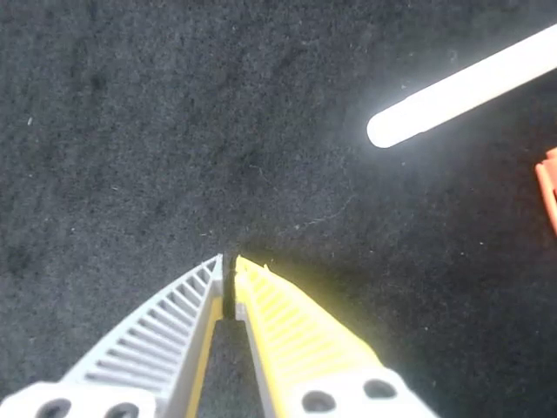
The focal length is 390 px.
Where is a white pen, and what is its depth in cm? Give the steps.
Pixel: (462, 91)
Endpoints: (458, 72), (475, 106)
Span in pixels = sqrt((475 - 458)^2 + (106 - 72)^2) = 38 px
True span: about 1.3 cm
Depth = focal length * true span / span in pixels = 390 * 1.3 / 38 = 13.3 cm
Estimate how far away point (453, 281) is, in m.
0.139
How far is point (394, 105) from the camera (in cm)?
14.2
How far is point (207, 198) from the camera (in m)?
0.150
